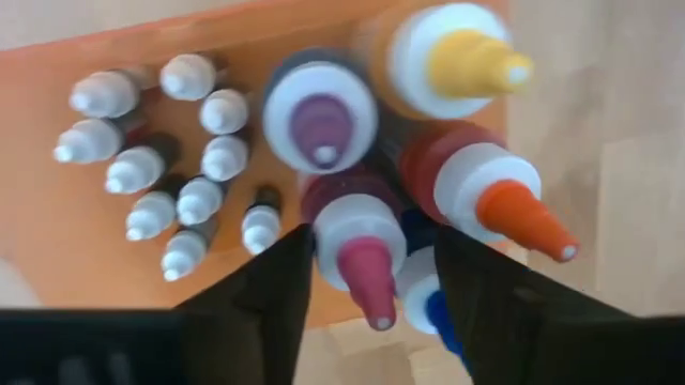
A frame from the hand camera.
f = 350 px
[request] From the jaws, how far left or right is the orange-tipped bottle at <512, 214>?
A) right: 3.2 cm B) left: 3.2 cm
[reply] A
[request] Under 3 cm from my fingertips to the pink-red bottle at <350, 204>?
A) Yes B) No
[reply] A
